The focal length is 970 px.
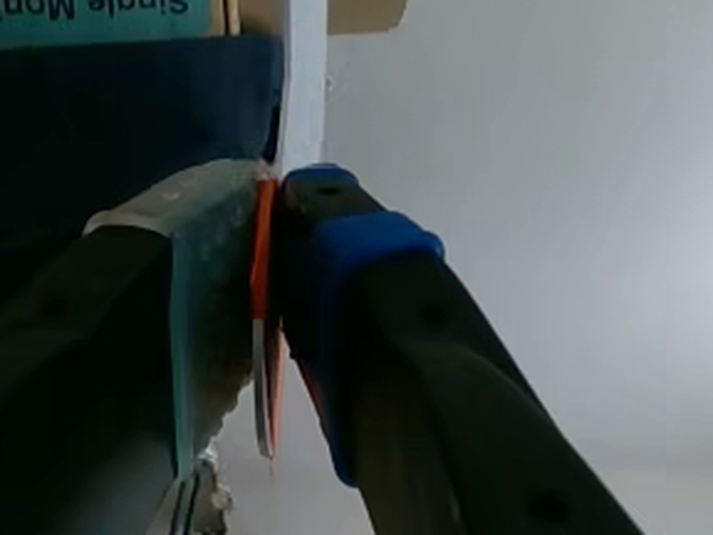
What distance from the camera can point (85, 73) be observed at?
449mm

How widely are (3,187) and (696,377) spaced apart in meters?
1.694

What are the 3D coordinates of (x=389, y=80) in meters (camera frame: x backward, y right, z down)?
(-1.164, 0.041, -0.228)

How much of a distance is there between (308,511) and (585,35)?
5.270 ft

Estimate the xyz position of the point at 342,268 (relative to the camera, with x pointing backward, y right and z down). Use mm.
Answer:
(-101, -1, 0)

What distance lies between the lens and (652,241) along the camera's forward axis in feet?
4.882

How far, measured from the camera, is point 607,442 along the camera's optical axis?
218.4 centimetres

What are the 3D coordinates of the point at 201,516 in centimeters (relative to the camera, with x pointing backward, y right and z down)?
(-215.3, -33.4, 53.4)

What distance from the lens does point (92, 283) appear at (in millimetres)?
92

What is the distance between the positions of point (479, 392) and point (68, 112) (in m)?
0.410

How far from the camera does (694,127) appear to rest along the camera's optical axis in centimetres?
124.8

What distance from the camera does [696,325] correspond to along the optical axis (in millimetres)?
1728

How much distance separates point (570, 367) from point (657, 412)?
0.314 m

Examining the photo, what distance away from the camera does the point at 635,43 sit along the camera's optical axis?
3.648 ft

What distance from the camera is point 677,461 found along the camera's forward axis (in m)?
2.291

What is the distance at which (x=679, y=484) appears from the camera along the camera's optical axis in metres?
2.338

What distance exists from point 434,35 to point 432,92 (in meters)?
0.099

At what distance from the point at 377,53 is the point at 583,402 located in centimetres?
111.2
